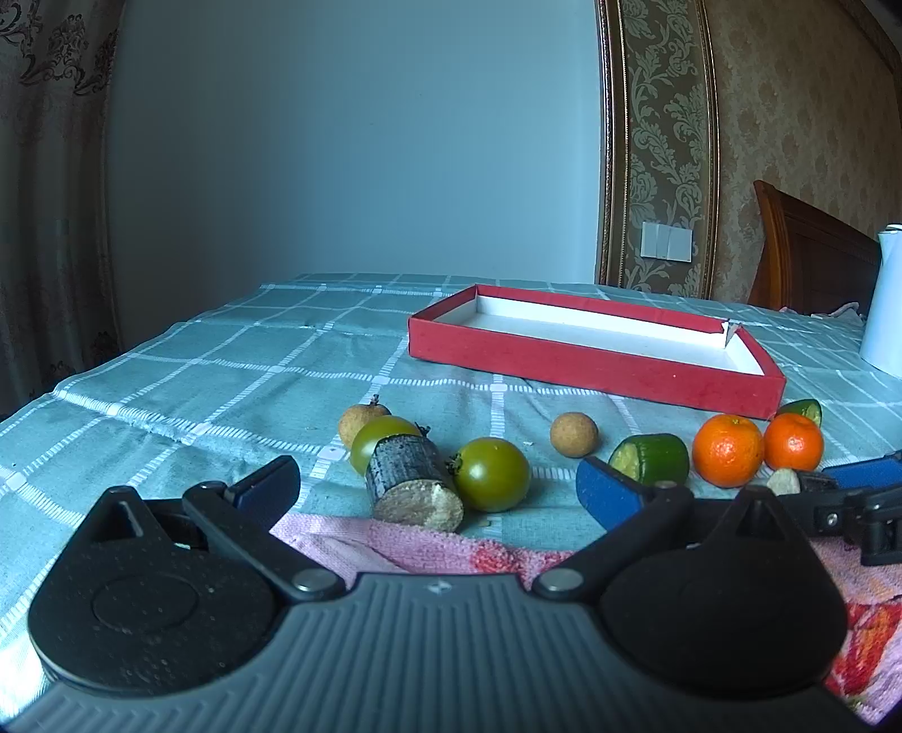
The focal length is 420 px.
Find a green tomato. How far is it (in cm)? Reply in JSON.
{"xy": [493, 472], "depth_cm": 17.0}
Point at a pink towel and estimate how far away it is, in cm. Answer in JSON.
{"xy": [452, 553], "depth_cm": 13.2}
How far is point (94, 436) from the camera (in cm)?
20.4
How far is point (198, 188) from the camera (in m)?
0.820
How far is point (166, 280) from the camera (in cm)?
86.9
